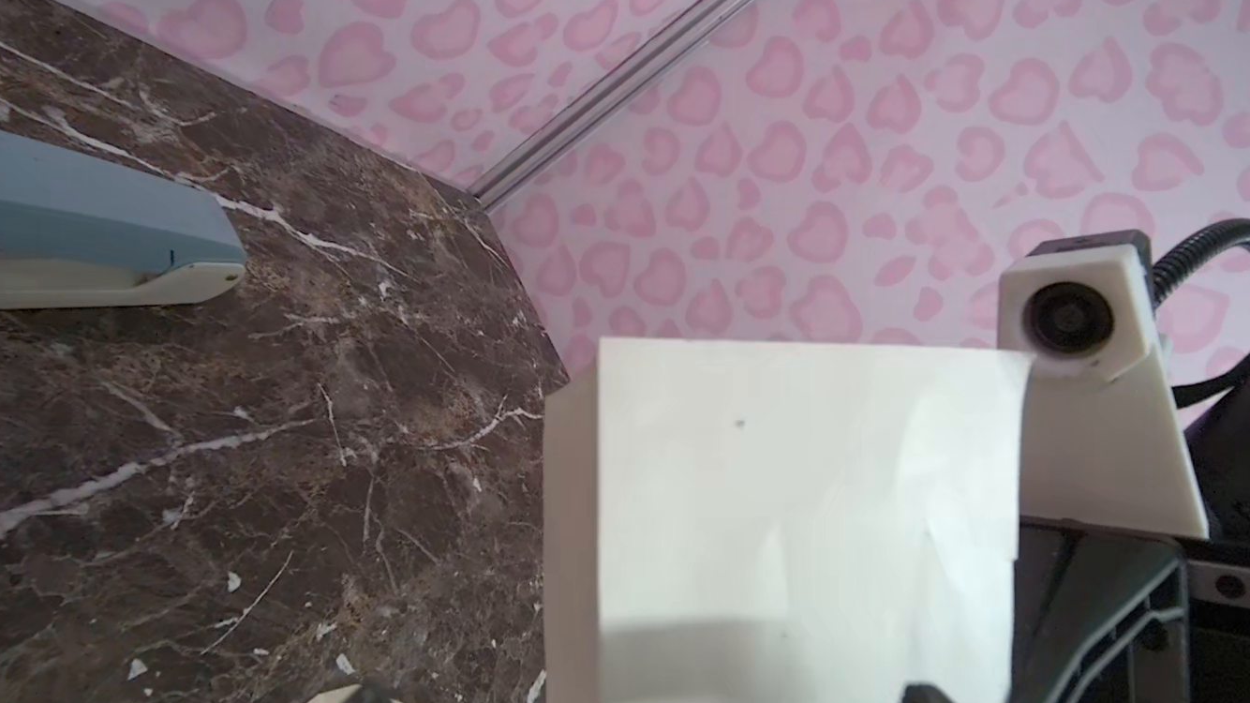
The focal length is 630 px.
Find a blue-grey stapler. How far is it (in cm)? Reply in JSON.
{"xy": [0, 221], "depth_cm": 22.8}
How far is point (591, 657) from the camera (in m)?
0.096
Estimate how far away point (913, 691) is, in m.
0.089
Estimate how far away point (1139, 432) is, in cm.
17.7
